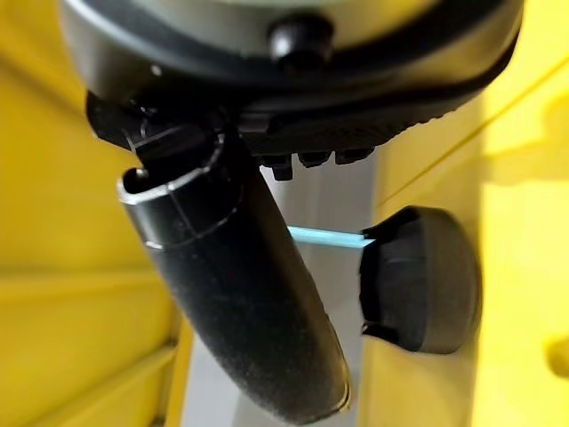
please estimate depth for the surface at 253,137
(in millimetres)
65 millimetres
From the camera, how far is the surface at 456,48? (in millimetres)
46 millimetres
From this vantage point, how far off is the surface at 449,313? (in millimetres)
190 millimetres
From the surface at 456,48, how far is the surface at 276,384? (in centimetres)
8.3 centimetres
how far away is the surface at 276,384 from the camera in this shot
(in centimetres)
7.0 centimetres
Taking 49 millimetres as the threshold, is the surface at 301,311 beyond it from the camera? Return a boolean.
True
